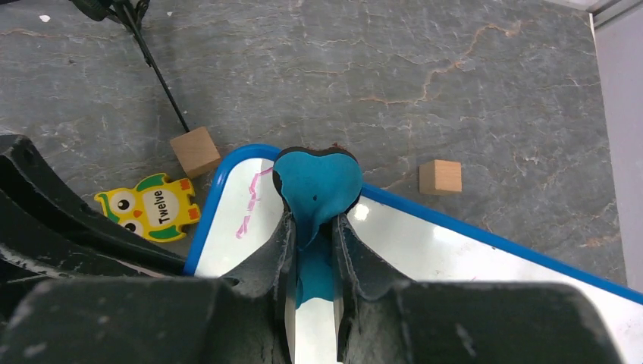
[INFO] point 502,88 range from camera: 15.4 inches
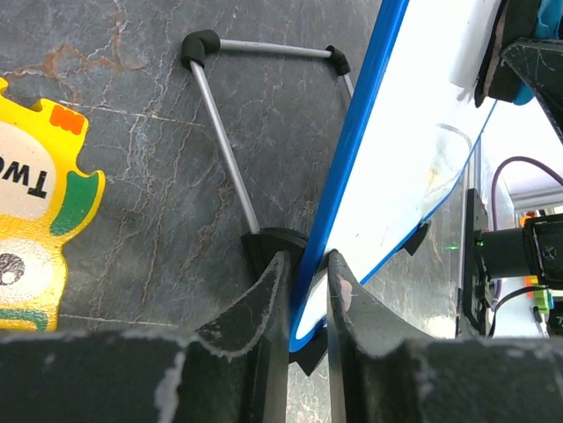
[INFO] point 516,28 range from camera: 7.0 inches
